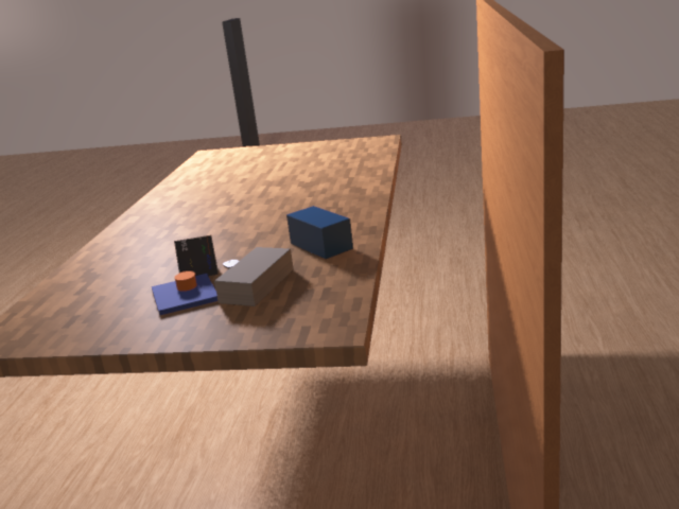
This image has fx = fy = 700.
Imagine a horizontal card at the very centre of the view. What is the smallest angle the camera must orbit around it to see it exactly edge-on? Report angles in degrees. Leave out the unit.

22

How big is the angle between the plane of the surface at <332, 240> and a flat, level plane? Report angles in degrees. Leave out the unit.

90

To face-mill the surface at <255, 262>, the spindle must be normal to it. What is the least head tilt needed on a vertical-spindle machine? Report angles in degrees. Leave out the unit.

0

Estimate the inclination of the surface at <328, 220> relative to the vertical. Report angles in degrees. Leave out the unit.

88

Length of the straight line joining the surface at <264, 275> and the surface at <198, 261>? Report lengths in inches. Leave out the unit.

6.3

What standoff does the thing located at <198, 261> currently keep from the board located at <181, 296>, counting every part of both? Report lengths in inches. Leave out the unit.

0.3

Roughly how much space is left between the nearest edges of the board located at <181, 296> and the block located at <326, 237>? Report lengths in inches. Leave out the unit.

6.7

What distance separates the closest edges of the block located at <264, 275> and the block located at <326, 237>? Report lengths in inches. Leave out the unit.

2.3

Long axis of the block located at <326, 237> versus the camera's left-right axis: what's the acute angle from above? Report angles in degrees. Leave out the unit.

54

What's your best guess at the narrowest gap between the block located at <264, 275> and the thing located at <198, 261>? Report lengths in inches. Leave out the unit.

2.3

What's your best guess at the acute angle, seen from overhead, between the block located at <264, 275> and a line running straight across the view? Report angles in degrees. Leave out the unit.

68

